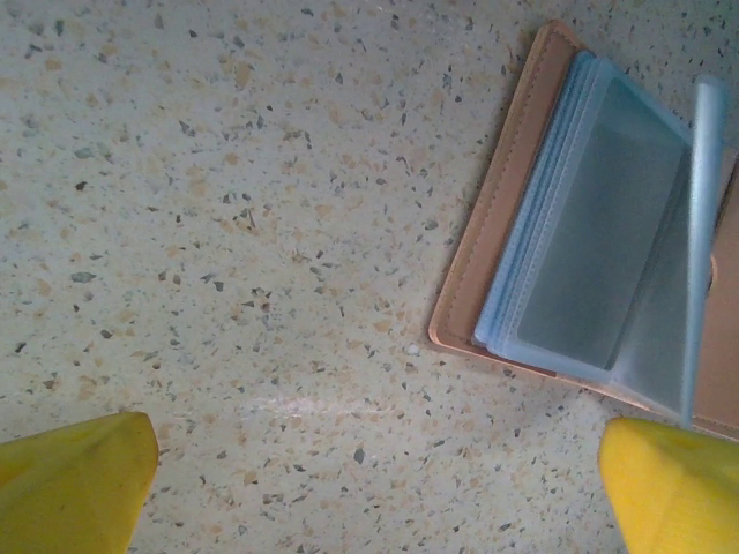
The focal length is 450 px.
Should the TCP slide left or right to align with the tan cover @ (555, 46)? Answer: Right.
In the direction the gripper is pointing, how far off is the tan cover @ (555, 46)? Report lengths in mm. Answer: About 94 mm.
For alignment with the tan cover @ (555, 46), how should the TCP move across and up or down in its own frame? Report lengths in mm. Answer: 57 mm right; 74 mm up.
